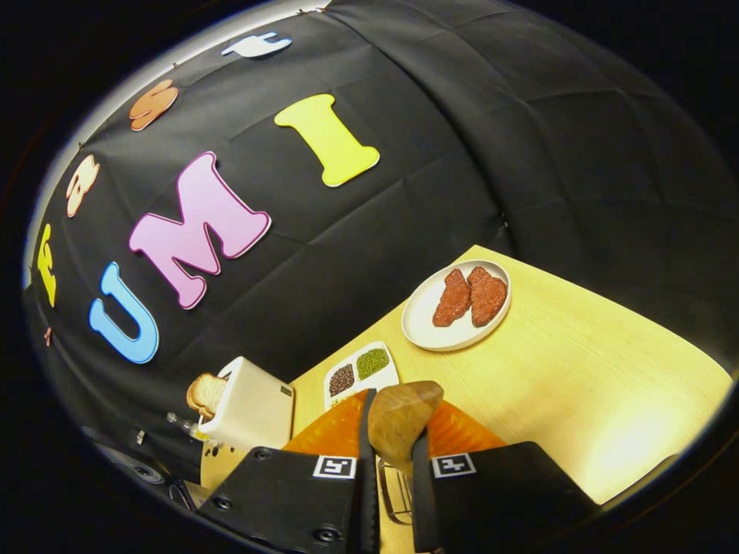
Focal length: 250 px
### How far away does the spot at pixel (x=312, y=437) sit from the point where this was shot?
The depth is 8.1 cm.

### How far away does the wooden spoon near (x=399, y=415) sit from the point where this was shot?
The depth is 9.0 cm.

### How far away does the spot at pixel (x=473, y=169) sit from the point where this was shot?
The depth is 66.3 cm.

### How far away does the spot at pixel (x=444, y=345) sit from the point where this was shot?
The depth is 33.2 cm.

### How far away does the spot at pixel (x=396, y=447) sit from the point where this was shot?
The depth is 7.7 cm.

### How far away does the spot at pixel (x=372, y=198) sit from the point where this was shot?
The depth is 60.9 cm.

